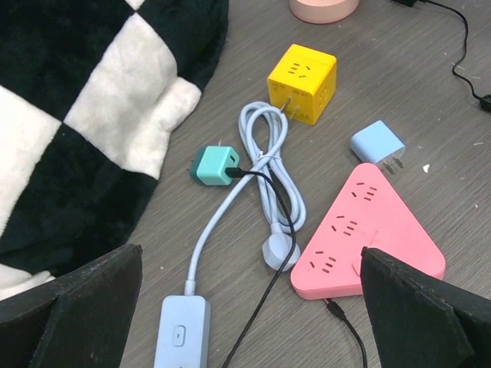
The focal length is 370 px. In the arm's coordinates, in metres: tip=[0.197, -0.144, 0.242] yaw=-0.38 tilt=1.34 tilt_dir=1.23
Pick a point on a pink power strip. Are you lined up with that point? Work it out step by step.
Pink power strip: at (369, 219)
Spot straight below the gripper: (293, 334)
Offset right in the picture ≈ 0.080 m
Offset up in the picture ≈ 0.097 m
Picture right, in the arm's axes = (cos(yaw), sin(yaw)) = (cos(-0.38), sin(-0.38)) = (0.929, -0.371)
Picture up, in the arm's axes = (-sin(yaw), cos(yaw)) = (0.371, 0.929)
Move = offset right × picture right + offset up × picture up = 0.080 × (0.929, -0.371) + 0.097 × (0.371, 0.929) = (0.110, 0.060) m
Goal = tip + move = (0.197, -0.144) + (0.110, 0.060) = (0.307, -0.084) m
Length of the move = √(0.110² + 0.060²) = 0.125 m
Lined up (within 0.02 m)? 0.125 ≥ 0.02, so no
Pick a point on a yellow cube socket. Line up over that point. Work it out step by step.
Yellow cube socket: at (300, 81)
Spot straight below the gripper: (293, 334)
Offset right in the picture ≈ 0.025 m
Offset up in the picture ≈ 0.256 m
Picture right, in the arm's axes = (cos(yaw), sin(yaw)) = (cos(-0.38), sin(-0.38)) = (0.929, -0.371)
Picture up, in the arm's axes = (-sin(yaw), cos(yaw)) = (0.371, 0.929)
Move = offset right × picture right + offset up × picture up = 0.025 × (0.929, -0.371) + 0.256 × (0.371, 0.929) = (0.118, 0.229) m
Goal = tip + move = (0.197, -0.144) + (0.118, 0.229) = (0.315, 0.085) m
Length of the move = √(0.118² + 0.229²) = 0.258 m
Lined up to begin with (within 0.02 m)? 0.258 ≥ 0.02, so no
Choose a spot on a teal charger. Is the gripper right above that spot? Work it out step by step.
Teal charger: at (217, 158)
Spot straight below the gripper: (293, 334)
Offset right in the picture ≈ -0.072 m
Offset up in the picture ≈ 0.183 m
Picture right, in the arm's axes = (cos(yaw), sin(yaw)) = (cos(-0.38), sin(-0.38)) = (0.929, -0.371)
Picture up, in the arm's axes = (-sin(yaw), cos(yaw)) = (0.371, 0.929)
Move = offset right × picture right + offset up × picture up = -0.072 × (0.929, -0.371) + 0.183 × (0.371, 0.929) = (0.001, 0.197) m
Goal = tip + move = (0.197, -0.144) + (0.001, 0.197) = (0.198, 0.053) m
Length of the move = √(0.001² + 0.197²) = 0.197 m
Lined up (within 0.02 m)? 0.197 ≥ 0.02, so no
